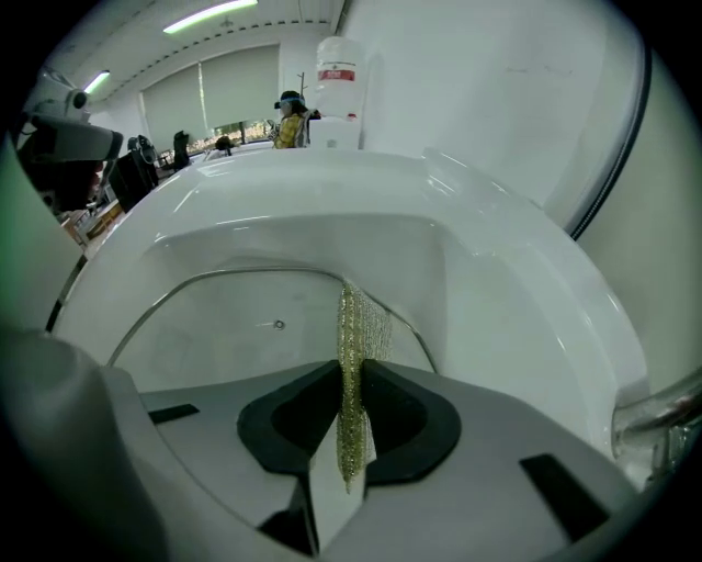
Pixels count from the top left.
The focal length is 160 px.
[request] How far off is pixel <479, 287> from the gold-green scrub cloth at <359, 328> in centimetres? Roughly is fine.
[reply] 12cm
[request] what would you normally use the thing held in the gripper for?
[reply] it looks like a scrubbing cloth, so it's for wiping and scrubbing things clean.
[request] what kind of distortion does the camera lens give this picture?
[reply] fisheye, with dark corners
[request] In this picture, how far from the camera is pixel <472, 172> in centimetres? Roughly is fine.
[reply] 21cm
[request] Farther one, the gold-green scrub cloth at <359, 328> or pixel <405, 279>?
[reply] Pixel <405, 279>
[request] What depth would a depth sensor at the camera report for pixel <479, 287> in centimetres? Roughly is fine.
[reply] 14cm
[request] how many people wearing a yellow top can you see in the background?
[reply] there's just one.
